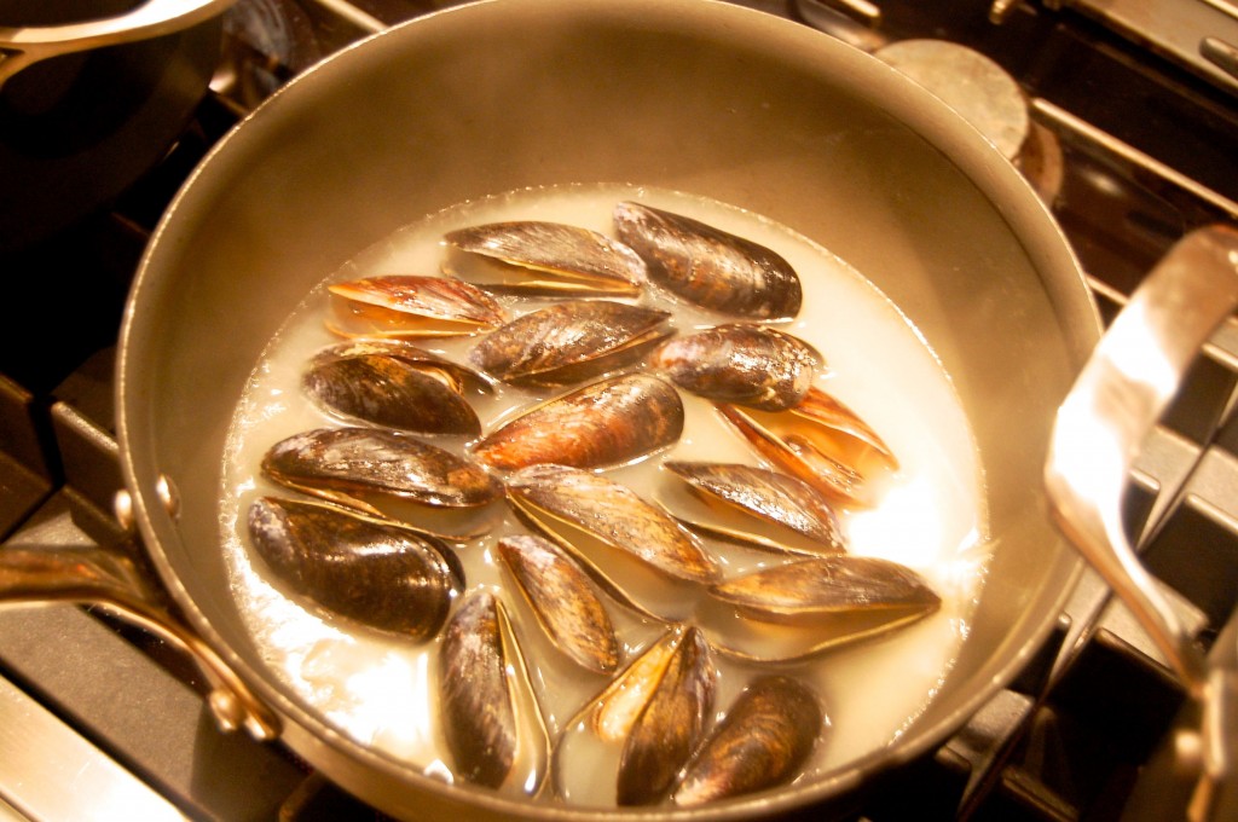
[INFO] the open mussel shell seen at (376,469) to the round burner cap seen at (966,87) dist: 9.8 inches.
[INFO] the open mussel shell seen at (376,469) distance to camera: 15.8 inches.
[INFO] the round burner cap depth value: 20.4 inches.
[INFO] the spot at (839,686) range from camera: 15.7 inches.
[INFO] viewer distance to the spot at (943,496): 17.5 inches.
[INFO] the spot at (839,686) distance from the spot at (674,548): 2.2 inches.
